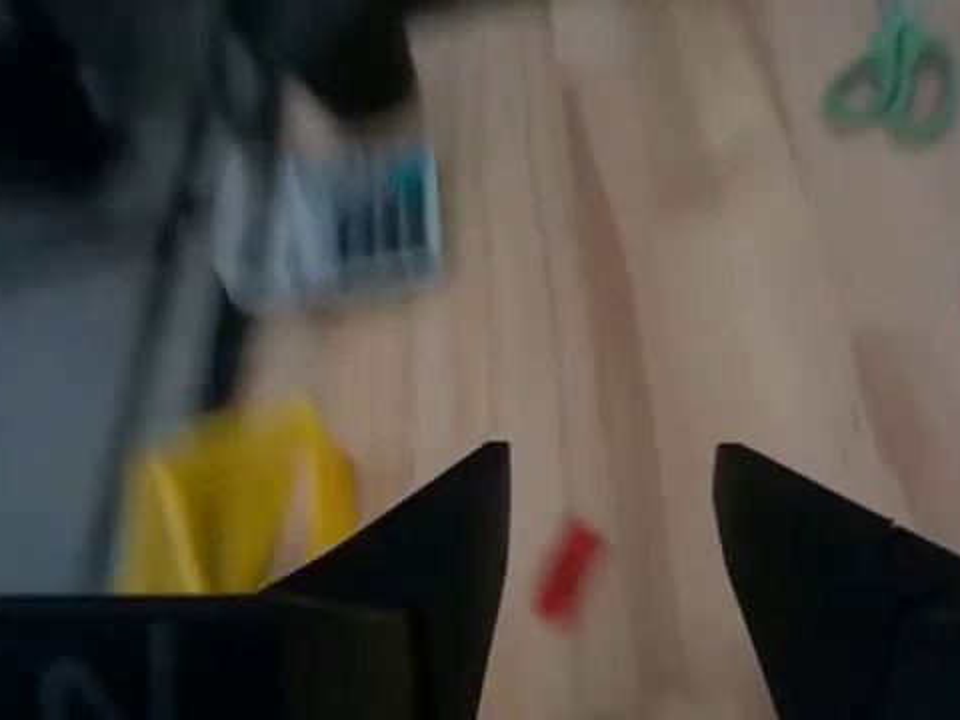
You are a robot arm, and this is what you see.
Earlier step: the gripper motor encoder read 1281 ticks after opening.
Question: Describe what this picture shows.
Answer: A blurry view past two black gripper jaws shows a wooden surface with a small red block, a yellow object, a whitish container and green-handled scissors.

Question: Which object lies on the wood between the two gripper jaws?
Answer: A small red block

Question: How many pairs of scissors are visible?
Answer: One

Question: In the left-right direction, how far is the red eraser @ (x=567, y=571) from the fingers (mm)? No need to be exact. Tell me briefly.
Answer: 10 mm to the left, approximately.

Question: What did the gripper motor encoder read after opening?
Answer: 1281 ticks

